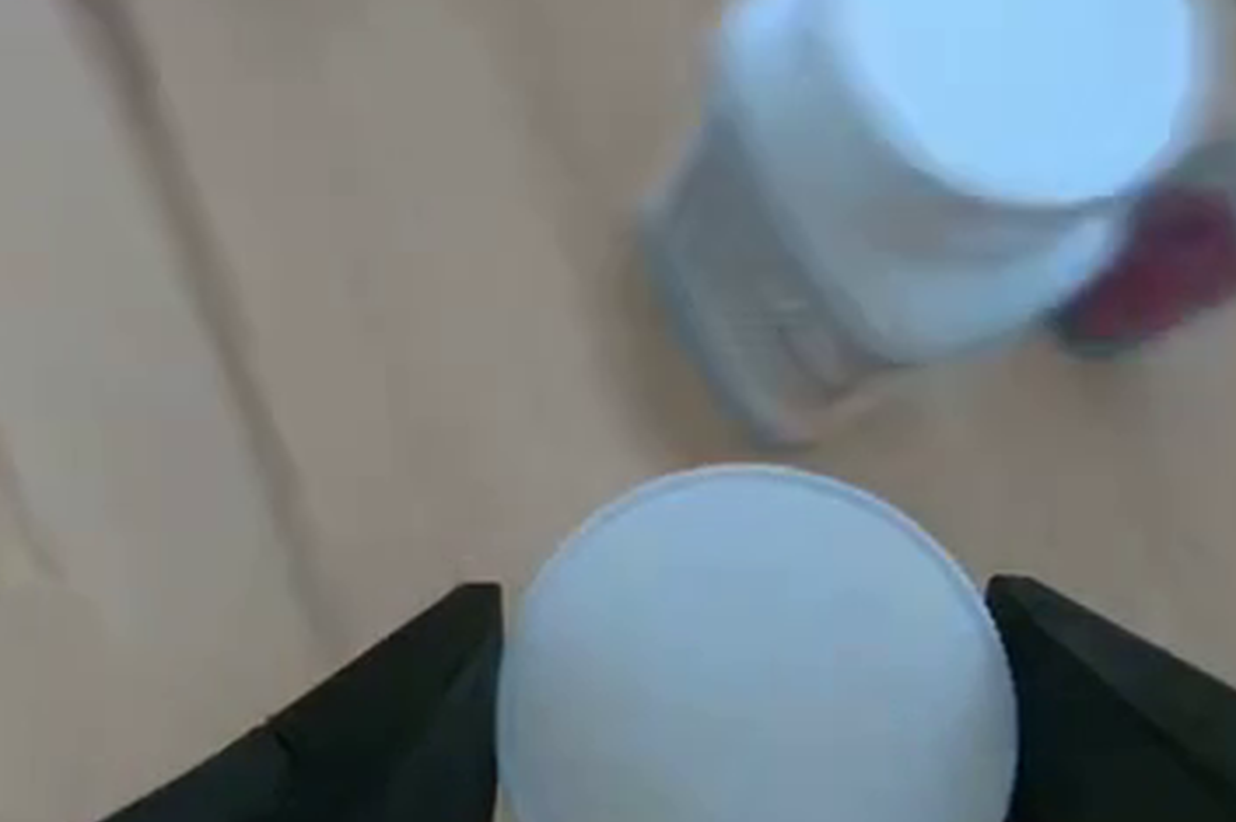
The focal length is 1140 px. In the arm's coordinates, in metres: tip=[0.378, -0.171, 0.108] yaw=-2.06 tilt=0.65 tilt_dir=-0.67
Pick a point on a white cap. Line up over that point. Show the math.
White cap: at (754, 673)
Spot straight below the gripper: (736, 637)
Offset right in the picture ~ -0.002 m
Offset up in the picture ~ -0.005 m
Picture right, in the arm's axes = (cos(yaw), sin(yaw)) = (cos(-2.06), sin(-2.06)) = (-0.470, -0.883)
Picture up, in the arm's axes = (-sin(yaw), cos(yaw)) = (0.883, -0.470)
Move = offset right * picture right + offset up * picture up = -0.002 * (-0.470, -0.883) + (-0.005) * (0.883, -0.470) = (-0.003, 0.004) m
Goal = tip + move = (0.378, -0.171) + (-0.003, 0.004) = (0.375, -0.167) m
Length of the move = sqrt((-0.003)**2 + 0.004**2) = 0.005 m
Lined up already (within 0.02 m)? 0.005 < 0.02, so yes
